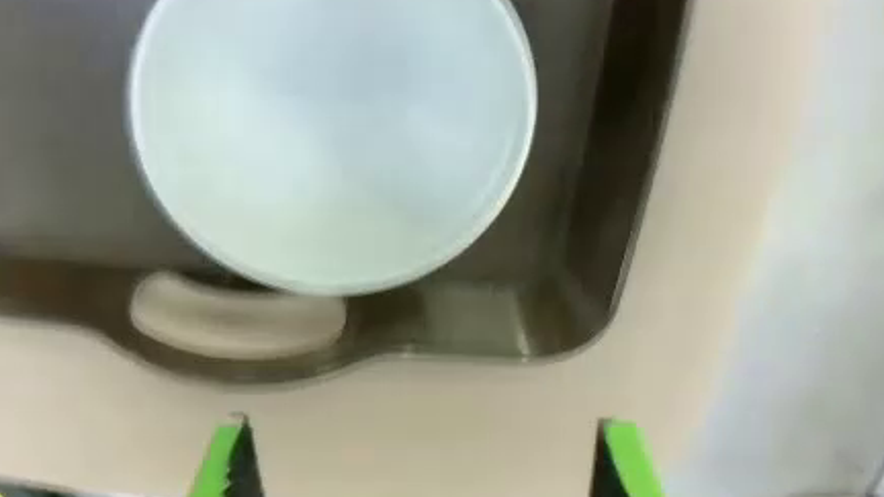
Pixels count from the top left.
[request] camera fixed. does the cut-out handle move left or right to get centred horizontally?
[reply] right
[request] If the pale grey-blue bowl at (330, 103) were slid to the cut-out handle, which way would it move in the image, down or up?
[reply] down
